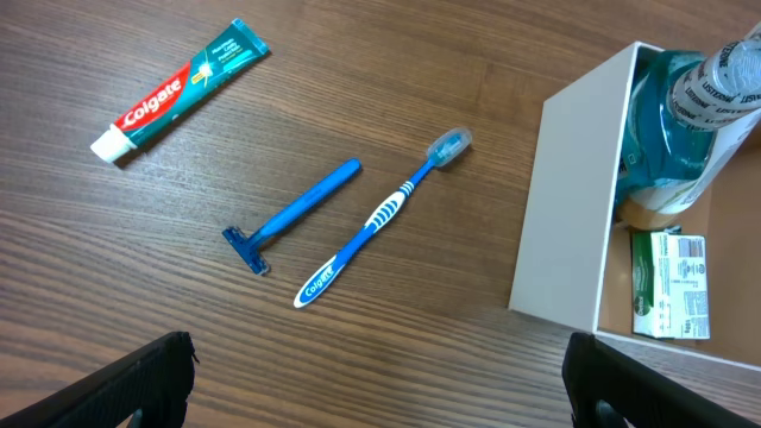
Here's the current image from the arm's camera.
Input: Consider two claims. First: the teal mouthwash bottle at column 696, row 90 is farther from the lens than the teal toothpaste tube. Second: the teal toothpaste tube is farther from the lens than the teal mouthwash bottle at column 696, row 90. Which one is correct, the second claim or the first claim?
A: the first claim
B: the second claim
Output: B
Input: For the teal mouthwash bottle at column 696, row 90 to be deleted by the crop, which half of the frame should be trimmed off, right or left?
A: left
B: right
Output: B
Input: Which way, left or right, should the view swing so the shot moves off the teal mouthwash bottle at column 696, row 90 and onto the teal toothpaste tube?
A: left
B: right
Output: A
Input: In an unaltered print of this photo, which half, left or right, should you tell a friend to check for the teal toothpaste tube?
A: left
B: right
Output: A
